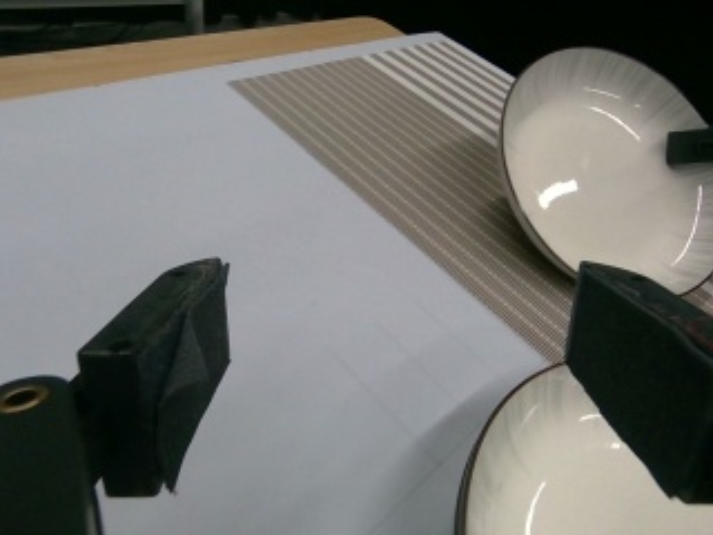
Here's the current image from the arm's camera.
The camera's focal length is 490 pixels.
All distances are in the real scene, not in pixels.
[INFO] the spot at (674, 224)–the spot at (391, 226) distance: 20.6 centimeters
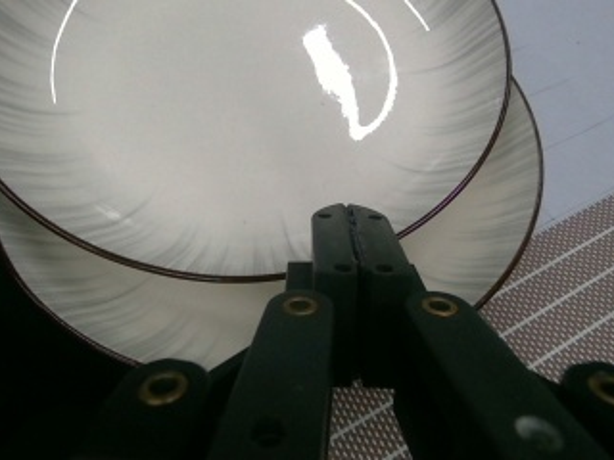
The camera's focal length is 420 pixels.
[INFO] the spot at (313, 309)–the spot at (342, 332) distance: 1.1 centimeters
